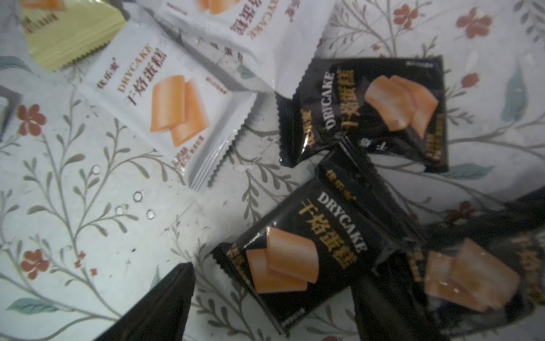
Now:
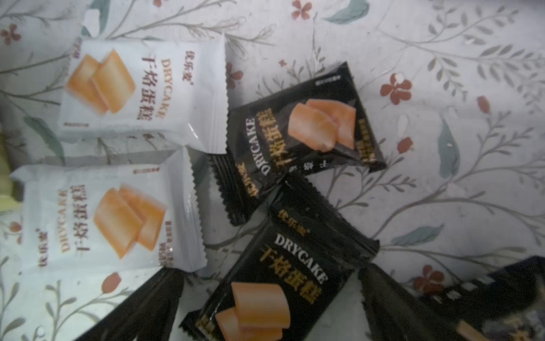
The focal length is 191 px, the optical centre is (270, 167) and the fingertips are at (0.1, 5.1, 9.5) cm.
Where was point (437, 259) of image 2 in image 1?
[478, 198]
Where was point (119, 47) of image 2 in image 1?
out of view
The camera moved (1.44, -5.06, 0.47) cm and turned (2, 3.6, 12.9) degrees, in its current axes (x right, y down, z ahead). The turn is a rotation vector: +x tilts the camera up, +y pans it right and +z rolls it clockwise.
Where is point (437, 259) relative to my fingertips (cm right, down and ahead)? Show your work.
In image 1: (478, 198)
Lens distortion: small
Corrected for the turn = (478, 198) rotated by (-2, -3.6, -12.9) degrees = (456, 159)
Disparity in y = 159 - 259 = -100 px
Pixels from centre = 159 - 167 = -8 px
Depth = (focal length * move down - pixels from centre * move ahead) / disparity = (191 * (-5.06) - (-8) * 0.47) / (-100) = (-966.46 - (-3.76)) / (-100) = -962.7 / (-100) = 9.6 cm
Right of the camera ≈ 8.5 cm
Down from the camera ≈ 4.4 cm
From the fingertips = (right, down, depth) - fingertips = (8.5, 4.4, 9.6) - (0.1, 5.1, 9.5) = (8.4, -0.7, 0.1) cm
Between the fingers? no
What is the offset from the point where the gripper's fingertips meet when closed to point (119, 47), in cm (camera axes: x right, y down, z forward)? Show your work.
In image 1: out of view, so can't triangulate
Estimated depth ≈ 9.8 cm
Right of the camera ≈ -7.8 cm
Down from the camera ≈ -5.7 cm
From the fingertips = (right, down, depth) - fingertips = (-7.8, -5.7, 9.8) - (0.1, 5.1, 9.5) = (-7.9, -10.8, 0.3) cm
Between the fingers? no
